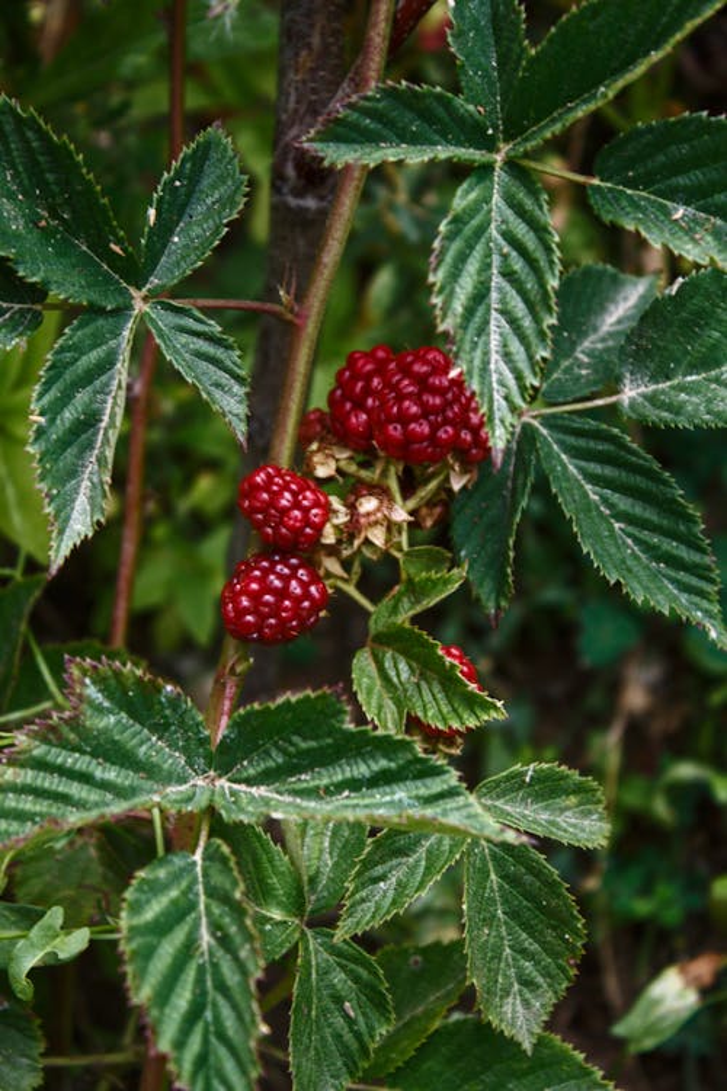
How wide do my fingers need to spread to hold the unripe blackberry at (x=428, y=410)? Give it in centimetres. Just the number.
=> 1.8
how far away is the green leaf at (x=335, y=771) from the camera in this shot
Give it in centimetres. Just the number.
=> 25.3
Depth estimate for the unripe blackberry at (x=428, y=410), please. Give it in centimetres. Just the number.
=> 28.0
